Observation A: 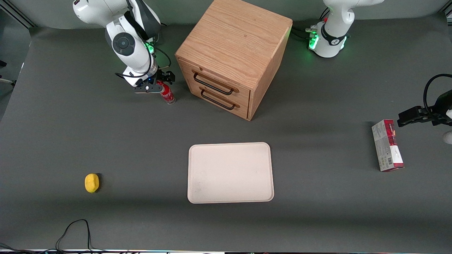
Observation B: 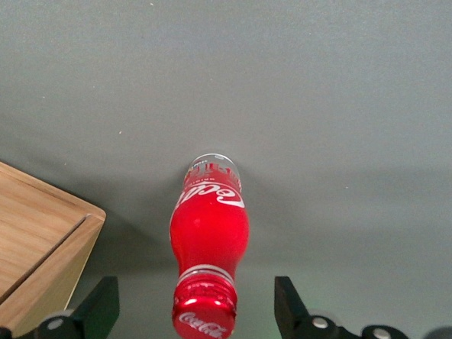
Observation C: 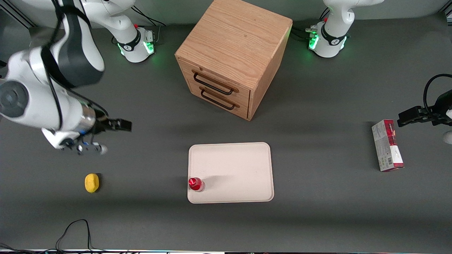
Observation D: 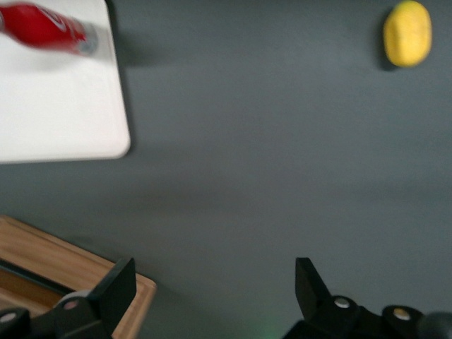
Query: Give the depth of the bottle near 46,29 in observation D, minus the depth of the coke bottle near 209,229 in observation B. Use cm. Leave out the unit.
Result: 15.3
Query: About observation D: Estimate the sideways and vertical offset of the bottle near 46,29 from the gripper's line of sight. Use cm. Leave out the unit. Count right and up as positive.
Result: (-20.6, +19.6)
